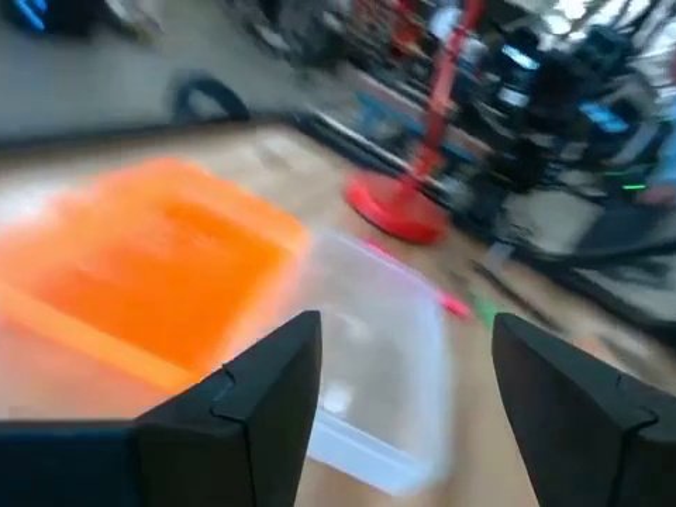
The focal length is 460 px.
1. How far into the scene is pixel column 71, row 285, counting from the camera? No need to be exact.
12 in
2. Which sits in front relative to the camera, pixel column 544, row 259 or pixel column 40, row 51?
Pixel column 544, row 259
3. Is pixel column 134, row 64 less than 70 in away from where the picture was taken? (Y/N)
N
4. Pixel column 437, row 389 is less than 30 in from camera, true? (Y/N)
Y
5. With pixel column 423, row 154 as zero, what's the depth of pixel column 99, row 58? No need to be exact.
96 in
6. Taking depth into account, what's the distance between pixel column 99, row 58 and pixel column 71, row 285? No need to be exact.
131 in
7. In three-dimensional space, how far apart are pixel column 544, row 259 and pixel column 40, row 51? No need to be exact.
123 in
